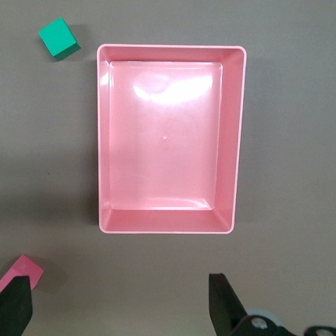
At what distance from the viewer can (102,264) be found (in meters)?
0.652

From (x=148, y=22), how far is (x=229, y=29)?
0.501 feet

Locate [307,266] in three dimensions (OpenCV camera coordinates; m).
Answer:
(0.308, 0.218, 0.697)

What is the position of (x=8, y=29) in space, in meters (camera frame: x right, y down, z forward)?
(-0.299, -0.262, 0.541)

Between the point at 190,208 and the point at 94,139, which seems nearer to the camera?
the point at 94,139

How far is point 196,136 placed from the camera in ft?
2.019

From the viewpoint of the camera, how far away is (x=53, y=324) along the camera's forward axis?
67.1 cm

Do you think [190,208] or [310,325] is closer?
[190,208]

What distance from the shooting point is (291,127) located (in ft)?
2.071

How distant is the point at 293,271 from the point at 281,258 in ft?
0.143

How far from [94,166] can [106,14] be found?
29.2 cm

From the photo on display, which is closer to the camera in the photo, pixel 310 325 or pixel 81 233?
pixel 81 233

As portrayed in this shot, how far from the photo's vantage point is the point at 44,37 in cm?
50.6

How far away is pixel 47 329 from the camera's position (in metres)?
0.672

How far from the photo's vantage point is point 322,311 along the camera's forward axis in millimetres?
724

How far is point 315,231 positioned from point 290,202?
0.090m

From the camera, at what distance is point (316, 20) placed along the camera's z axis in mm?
594
